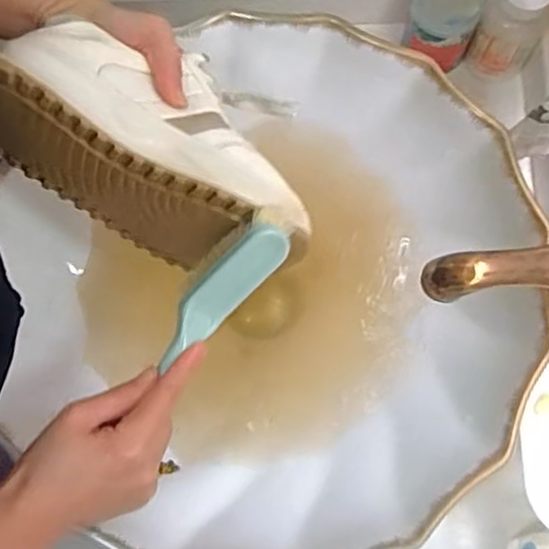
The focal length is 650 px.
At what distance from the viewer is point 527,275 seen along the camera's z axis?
40.8cm

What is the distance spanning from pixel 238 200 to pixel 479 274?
16.0cm

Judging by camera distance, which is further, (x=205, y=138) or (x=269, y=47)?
(x=269, y=47)

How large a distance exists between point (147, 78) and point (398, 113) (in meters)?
0.23

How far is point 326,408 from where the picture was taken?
1.811ft

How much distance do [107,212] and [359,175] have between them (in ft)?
0.82

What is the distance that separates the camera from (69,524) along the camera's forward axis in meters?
0.38

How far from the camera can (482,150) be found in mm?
537

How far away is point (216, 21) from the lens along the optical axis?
561 millimetres

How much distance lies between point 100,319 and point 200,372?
0.11 metres

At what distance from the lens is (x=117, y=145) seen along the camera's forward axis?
1.340 ft

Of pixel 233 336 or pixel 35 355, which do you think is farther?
pixel 233 336

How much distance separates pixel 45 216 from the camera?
0.55 m

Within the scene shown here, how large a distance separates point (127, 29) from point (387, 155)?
0.854 feet

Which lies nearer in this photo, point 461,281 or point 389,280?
point 461,281

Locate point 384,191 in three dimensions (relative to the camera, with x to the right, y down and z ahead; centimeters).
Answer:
(10.2, -7.7, 60.3)

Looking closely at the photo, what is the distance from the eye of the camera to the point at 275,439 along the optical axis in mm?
541

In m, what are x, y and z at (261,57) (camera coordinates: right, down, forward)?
(-0.012, -0.195, 0.586)

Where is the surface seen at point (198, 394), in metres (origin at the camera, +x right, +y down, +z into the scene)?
(-0.067, 0.105, 0.565)

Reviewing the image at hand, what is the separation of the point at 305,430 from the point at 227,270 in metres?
0.19

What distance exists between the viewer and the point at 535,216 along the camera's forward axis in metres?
0.50

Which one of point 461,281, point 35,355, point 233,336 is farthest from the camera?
point 233,336

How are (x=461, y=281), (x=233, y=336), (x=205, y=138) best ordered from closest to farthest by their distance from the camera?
(x=461, y=281) → (x=205, y=138) → (x=233, y=336)
